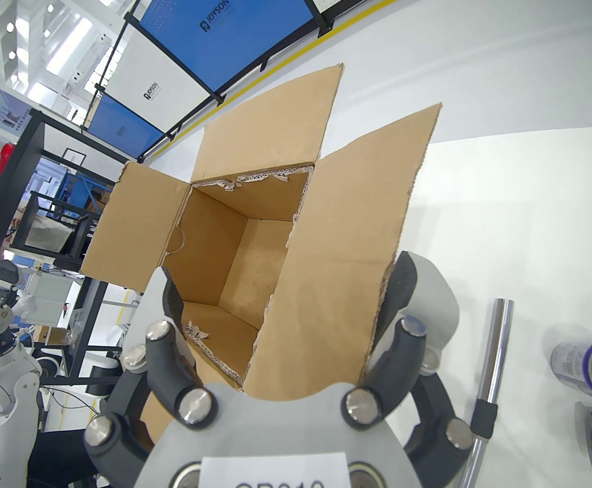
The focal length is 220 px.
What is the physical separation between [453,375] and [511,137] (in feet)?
0.958

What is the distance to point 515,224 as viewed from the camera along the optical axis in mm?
232

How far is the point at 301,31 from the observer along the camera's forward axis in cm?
181.4

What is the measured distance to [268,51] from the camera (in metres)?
2.022

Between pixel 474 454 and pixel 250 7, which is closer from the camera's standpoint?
pixel 474 454

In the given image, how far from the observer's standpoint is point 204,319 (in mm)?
395

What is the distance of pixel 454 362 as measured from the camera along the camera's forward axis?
23.3 cm

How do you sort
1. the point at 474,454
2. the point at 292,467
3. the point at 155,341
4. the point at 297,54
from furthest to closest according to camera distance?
the point at 297,54 → the point at 474,454 → the point at 155,341 → the point at 292,467

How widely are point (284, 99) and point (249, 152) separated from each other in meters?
0.085

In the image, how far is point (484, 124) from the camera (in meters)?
0.836

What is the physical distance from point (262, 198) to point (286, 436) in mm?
342

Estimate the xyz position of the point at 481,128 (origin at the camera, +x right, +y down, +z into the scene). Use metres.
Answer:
(0.780, -0.479, 0.840)

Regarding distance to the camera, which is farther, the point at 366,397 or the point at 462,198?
the point at 462,198

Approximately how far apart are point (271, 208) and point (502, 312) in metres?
0.343

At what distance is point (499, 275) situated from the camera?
23.0cm

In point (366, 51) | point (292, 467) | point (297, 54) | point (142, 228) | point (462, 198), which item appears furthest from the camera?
point (297, 54)

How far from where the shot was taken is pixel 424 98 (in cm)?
105.4

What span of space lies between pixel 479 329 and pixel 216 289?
448 millimetres

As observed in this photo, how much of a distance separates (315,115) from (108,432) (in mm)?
289

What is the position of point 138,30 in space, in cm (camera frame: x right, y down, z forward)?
(-140.4, -203.1, 189.6)

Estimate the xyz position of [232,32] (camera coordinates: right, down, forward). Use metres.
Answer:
(-0.502, -1.941, 1.894)

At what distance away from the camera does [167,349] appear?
8.0 centimetres

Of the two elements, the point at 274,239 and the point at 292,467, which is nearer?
the point at 292,467
